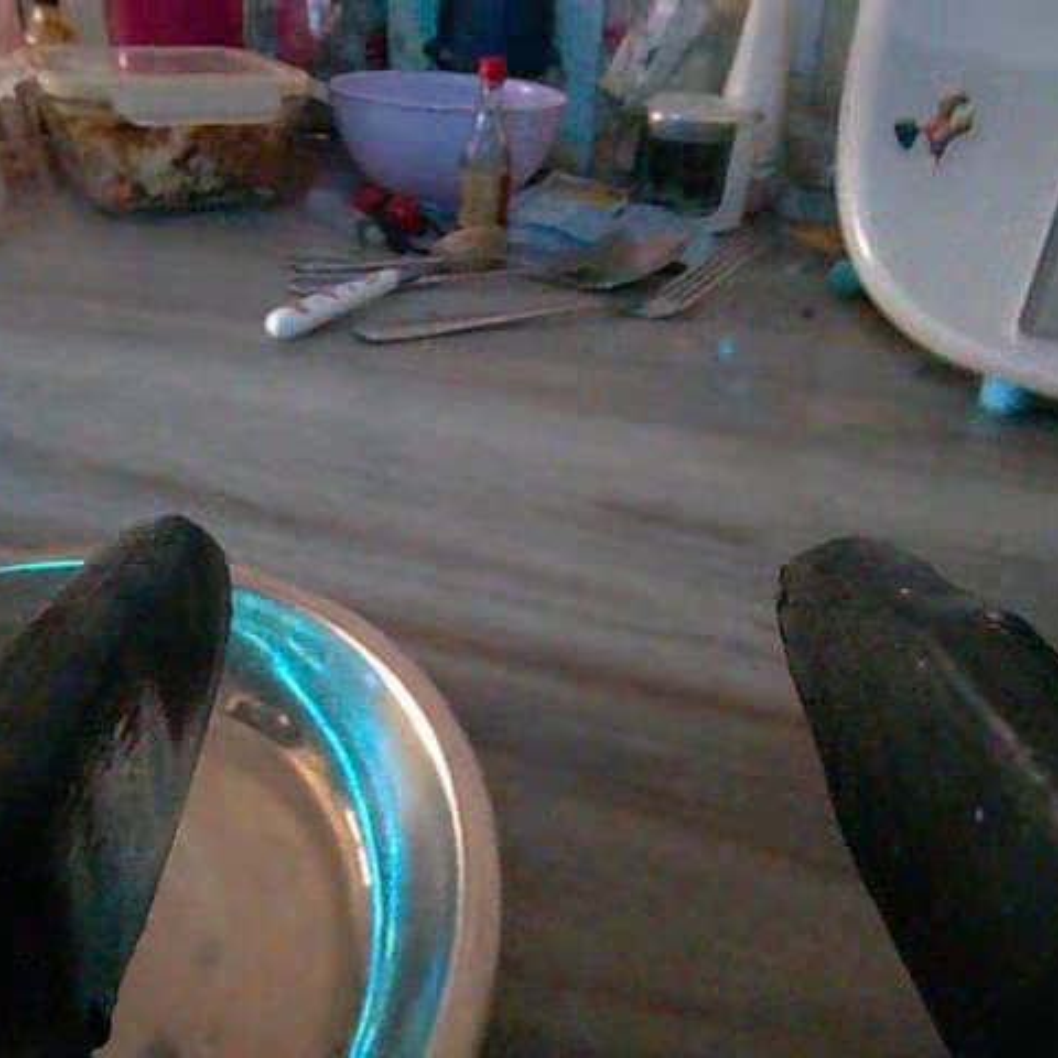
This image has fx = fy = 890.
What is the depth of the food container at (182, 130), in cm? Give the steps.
True size ≈ 12.5 cm
Edge pixels: (49, 130), (296, 130)
Apparent size = 296 - 49 = 247 px
Distance = focal length × true size / apparent size = 890 × 12.5 / 247 = 45.0 cm
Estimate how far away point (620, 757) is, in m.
0.172
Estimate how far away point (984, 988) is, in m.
0.066
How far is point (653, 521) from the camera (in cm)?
24.3
